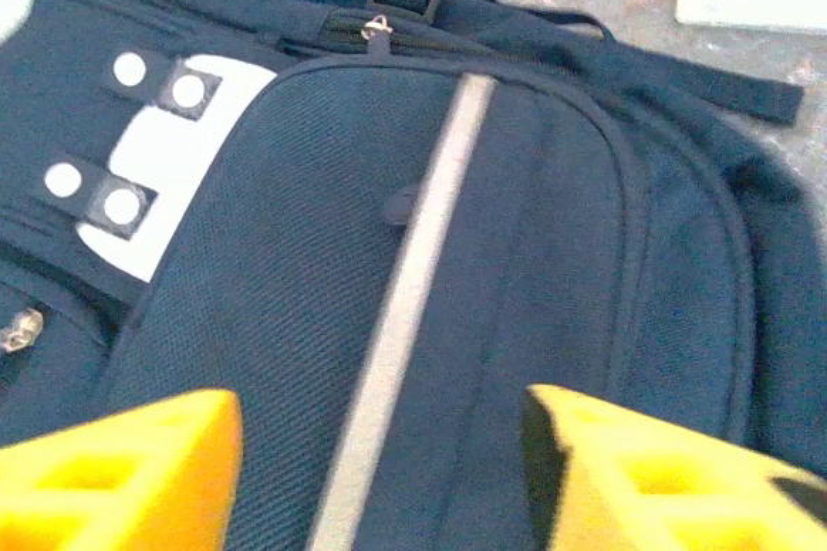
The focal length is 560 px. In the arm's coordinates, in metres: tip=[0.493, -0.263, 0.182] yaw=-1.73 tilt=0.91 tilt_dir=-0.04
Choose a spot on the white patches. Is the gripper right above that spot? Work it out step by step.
White patches: at (159, 175)
Spot straight below the gripper: (413, 442)
Gap right in the picture ≈ -0.111 m
Gap up in the picture ≈ 0.113 m
Picture right, in the arm's axes = (cos(yaw), sin(yaw)) = (cos(-1.73), sin(-1.73)) = (-0.159, -0.987)
Picture up, in the arm's axes = (-sin(yaw), cos(yaw)) = (0.987, -0.159)
Move = gap right × picture right + gap up × picture up = -0.111 × (-0.159, -0.987) + 0.113 × (0.987, -0.159) = (0.129, 0.092) m
Goal = tip + move = (0.493, -0.263) + (0.129, 0.092) = (0.622, -0.171) m
Length of the move = √(0.129² + 0.092²) = 0.158 m
Lined up (within 0.02 m)? 0.158 ≥ 0.02, so no
